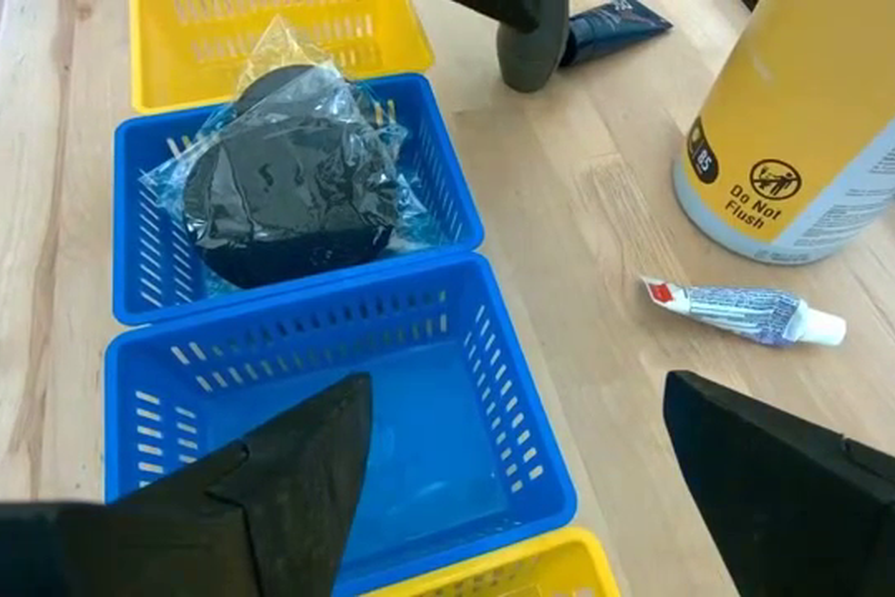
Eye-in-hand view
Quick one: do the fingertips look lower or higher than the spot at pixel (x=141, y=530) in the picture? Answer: higher
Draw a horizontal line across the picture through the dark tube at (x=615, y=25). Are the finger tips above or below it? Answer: below
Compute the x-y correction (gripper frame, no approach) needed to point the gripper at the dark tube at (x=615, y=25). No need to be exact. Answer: right 9 centimetres; up 11 centimetres
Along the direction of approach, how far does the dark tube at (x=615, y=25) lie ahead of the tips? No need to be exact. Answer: approximately 32 centimetres
